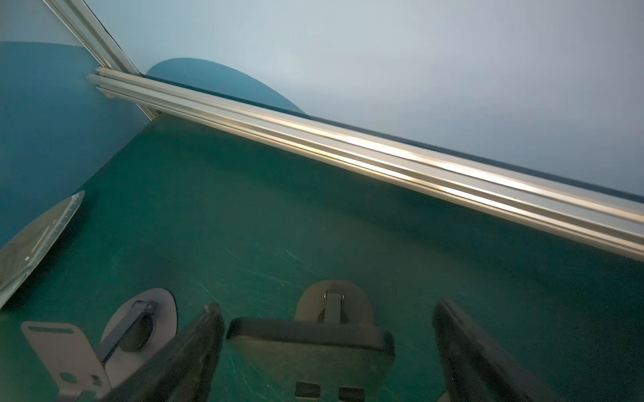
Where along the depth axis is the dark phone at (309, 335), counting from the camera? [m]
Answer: It's 0.086 m away.
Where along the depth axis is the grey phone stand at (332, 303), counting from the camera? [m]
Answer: It's 0.231 m away.
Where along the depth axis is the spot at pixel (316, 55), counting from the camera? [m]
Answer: It's 0.235 m away.
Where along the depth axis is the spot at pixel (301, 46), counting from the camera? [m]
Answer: It's 0.235 m away.
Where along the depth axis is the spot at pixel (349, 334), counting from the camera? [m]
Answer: It's 0.086 m away.
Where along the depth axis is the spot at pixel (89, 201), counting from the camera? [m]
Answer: It's 0.358 m away.
